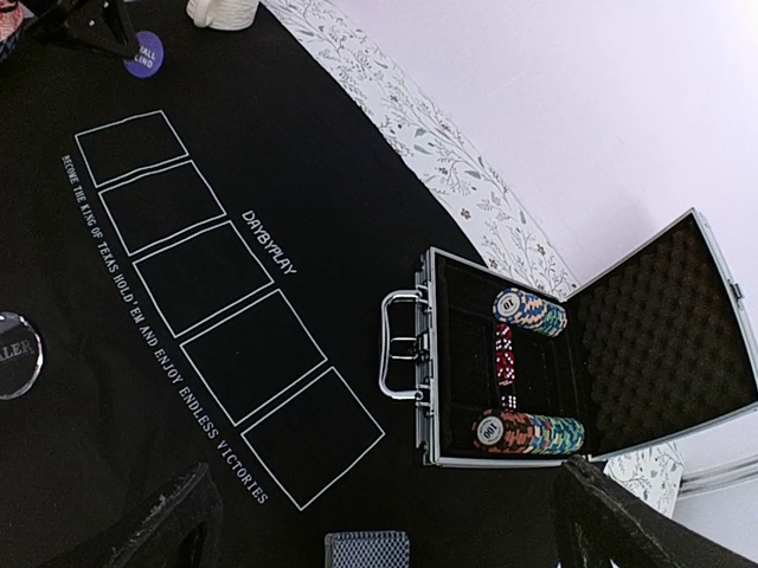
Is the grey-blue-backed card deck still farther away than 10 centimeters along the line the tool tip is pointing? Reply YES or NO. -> NO.
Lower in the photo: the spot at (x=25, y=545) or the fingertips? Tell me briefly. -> In the photo, the spot at (x=25, y=545) appears lower than the fingertips.
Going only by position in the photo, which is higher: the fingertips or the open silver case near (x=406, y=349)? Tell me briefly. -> In the photo, the open silver case near (x=406, y=349) appears higher than the fingertips.
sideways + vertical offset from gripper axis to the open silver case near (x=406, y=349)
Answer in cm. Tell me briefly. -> You'd move 2.2 centimeters right and 11.9 centimeters down.
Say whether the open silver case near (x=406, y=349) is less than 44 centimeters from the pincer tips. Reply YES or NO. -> YES.
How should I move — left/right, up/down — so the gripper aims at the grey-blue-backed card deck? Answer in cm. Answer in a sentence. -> Before approaching the grey-blue-backed card deck, the arm must first move 1.0 centimeters left and 18.1 centimeters down.
